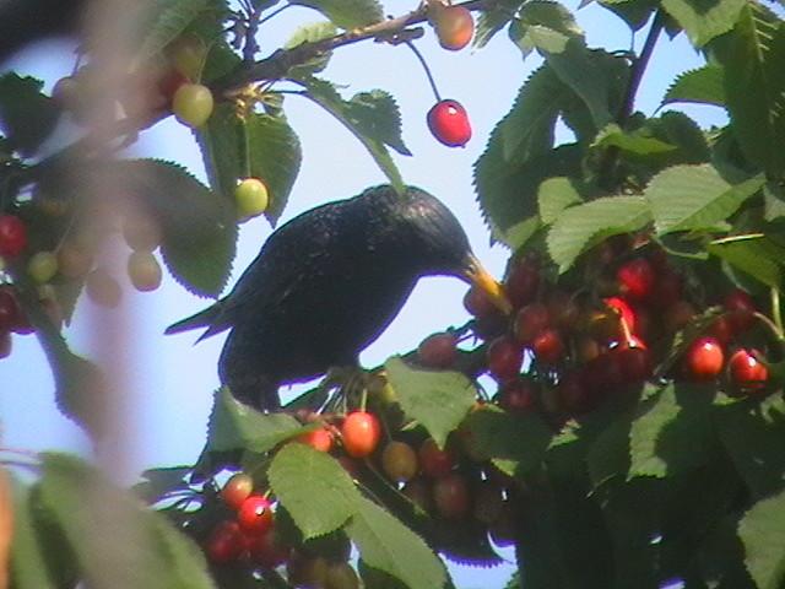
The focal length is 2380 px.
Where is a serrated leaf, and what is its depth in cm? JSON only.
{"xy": [184, 222], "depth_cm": 95.3}
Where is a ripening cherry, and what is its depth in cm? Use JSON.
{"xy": [361, 433], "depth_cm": 94.1}
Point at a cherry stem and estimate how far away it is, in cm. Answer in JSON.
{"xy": [427, 70], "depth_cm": 99.3}
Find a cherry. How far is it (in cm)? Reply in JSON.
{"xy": [449, 123], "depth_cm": 99.8}
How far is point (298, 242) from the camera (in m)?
1.496
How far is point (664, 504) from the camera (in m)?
0.928
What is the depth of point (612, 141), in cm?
95.7
